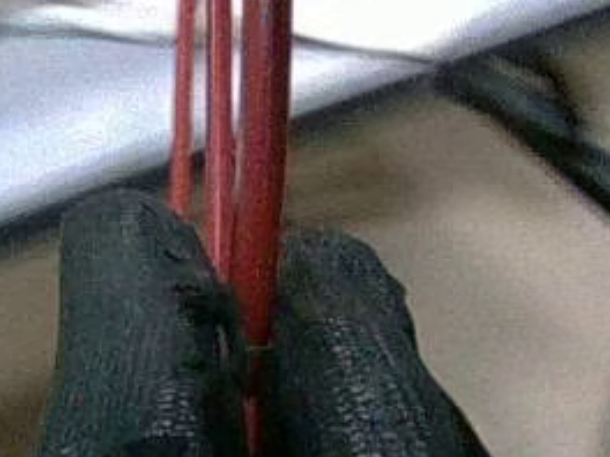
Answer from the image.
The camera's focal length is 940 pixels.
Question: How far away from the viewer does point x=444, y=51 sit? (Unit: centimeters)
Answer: 25.7 centimeters

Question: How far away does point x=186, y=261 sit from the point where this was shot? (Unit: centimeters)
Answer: 7.3 centimeters

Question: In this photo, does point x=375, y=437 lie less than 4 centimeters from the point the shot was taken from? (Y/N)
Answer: N

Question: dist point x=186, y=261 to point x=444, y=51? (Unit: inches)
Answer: 7.7 inches

